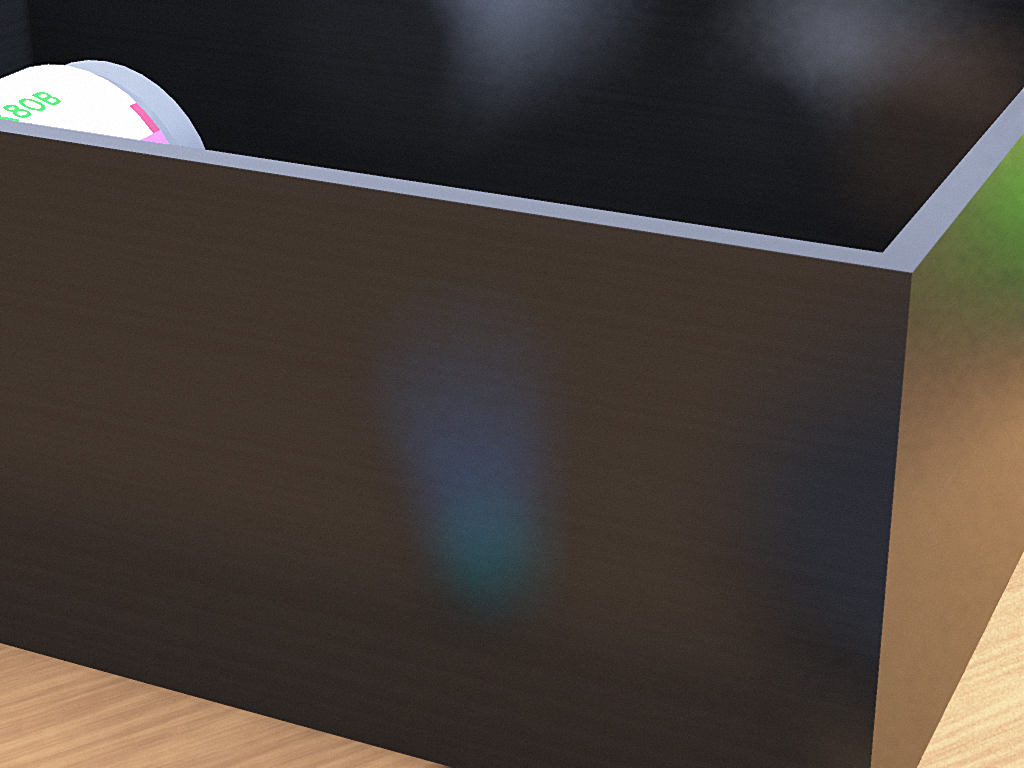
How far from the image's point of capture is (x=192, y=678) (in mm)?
432

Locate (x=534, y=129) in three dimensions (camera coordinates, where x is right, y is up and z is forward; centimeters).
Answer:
(0.7, 7.9, 63.7)

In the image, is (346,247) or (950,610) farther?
(950,610)

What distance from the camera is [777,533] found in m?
0.357

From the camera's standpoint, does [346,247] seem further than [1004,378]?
No

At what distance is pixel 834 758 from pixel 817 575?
1.46 inches

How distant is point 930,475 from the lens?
37.0 cm

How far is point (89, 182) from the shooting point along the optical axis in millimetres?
393

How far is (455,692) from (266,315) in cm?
8.3

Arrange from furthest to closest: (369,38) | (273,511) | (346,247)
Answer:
(369,38)
(273,511)
(346,247)

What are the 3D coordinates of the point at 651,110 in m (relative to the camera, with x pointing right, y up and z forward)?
(0.042, 0.082, 0.617)

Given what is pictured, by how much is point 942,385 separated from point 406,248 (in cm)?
9.9

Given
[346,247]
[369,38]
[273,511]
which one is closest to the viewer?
[346,247]

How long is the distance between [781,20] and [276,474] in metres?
0.256

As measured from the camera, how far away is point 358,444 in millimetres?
389

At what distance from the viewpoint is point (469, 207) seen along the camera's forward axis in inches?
14.13

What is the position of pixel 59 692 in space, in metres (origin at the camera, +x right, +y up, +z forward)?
(-0.097, -0.066, 0.437)

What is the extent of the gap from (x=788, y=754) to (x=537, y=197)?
0.993 feet

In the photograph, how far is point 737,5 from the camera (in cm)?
59.3

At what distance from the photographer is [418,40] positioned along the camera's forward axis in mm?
642

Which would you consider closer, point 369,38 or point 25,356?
point 25,356

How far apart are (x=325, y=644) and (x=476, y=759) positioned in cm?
3.8

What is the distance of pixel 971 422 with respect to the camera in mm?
398
